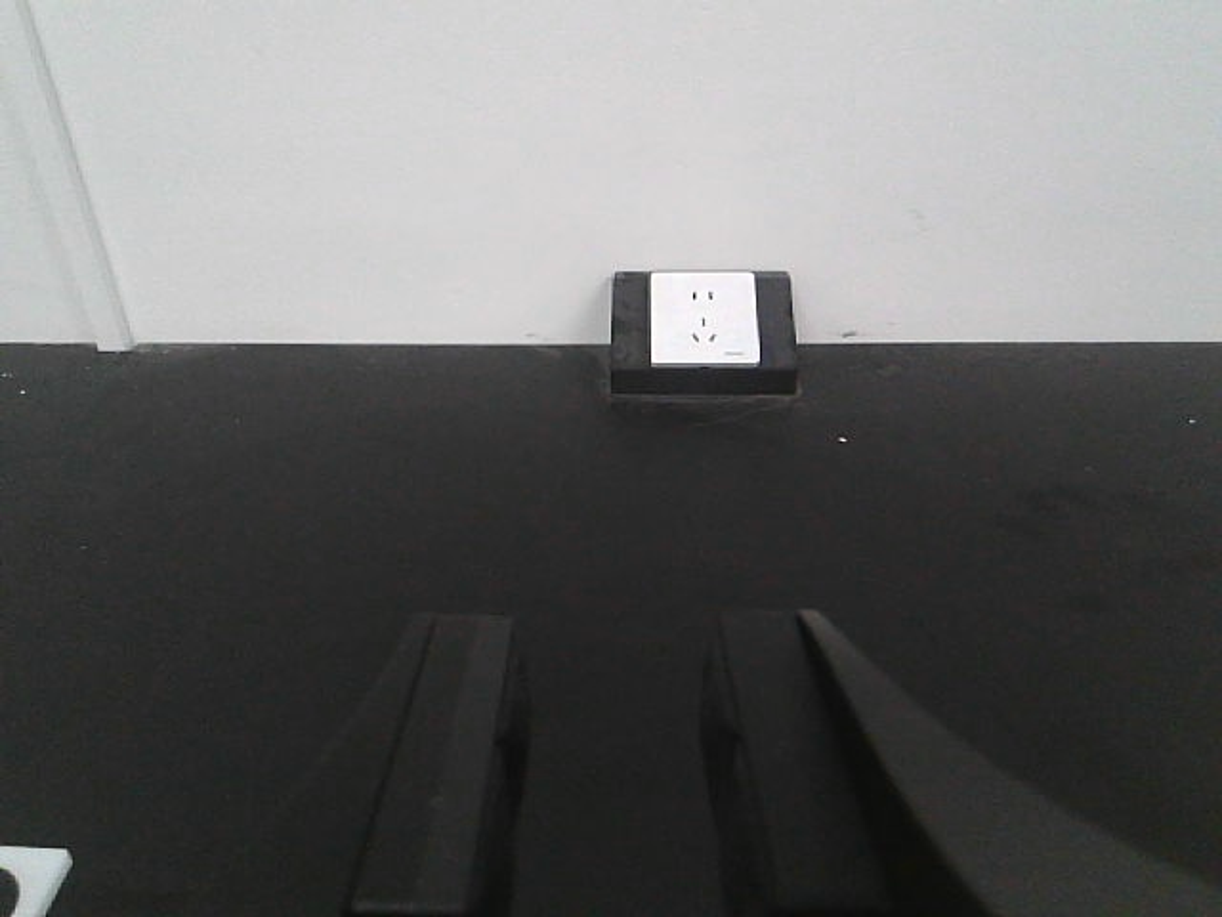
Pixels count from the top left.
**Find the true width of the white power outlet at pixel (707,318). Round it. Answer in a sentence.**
The physical width of the white power outlet at pixel (707,318) comes out to 0.09 metres.

